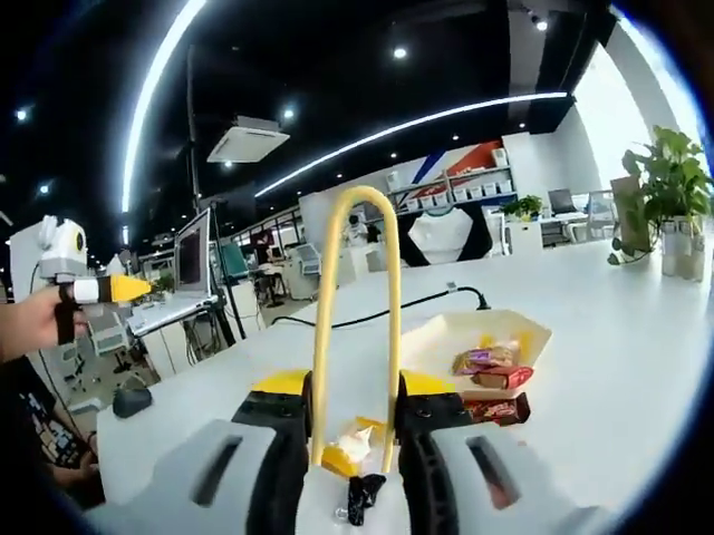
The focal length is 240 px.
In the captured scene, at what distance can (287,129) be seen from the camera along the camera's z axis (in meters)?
3.088

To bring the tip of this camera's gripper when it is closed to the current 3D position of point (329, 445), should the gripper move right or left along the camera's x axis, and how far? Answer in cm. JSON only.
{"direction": "left", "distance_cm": 3.3}

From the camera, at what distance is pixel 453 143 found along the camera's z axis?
424.2 cm

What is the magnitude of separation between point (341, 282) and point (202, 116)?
10.160ft

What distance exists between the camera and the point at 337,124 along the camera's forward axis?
10.803 ft

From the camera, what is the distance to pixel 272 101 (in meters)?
2.322

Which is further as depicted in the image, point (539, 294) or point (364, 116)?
point (364, 116)

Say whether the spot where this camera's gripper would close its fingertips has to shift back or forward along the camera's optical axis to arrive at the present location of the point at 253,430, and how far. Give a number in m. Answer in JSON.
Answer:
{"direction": "back", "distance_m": 0.076}

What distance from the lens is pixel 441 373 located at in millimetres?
250

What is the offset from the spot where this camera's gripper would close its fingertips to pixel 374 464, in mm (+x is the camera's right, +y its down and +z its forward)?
(6, 115, 20)

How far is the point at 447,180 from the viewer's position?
432.7 centimetres

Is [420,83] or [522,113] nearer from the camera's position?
[420,83]

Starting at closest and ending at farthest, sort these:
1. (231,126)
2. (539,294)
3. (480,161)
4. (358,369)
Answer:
1. (358,369)
2. (539,294)
3. (231,126)
4. (480,161)

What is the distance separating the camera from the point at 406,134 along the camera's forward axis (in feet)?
13.338

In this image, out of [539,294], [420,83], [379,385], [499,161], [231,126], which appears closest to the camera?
[379,385]

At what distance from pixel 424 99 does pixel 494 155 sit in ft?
6.316

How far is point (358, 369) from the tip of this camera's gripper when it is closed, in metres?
0.217

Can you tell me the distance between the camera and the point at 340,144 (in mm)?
3935

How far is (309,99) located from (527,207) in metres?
3.111

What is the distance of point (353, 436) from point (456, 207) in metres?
1.087

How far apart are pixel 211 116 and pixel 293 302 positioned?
10.673ft

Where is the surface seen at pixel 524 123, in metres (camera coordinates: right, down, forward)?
(3.366, -2.820, 3.044)

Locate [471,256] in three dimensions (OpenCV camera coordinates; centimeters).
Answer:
(51.6, -4.1, 94.2)

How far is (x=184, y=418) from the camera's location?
0.219 meters

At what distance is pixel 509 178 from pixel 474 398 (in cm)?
487.0

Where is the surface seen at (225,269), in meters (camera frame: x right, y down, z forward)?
(-0.964, 0.022, 1.590)

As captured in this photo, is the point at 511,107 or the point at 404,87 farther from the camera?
the point at 511,107
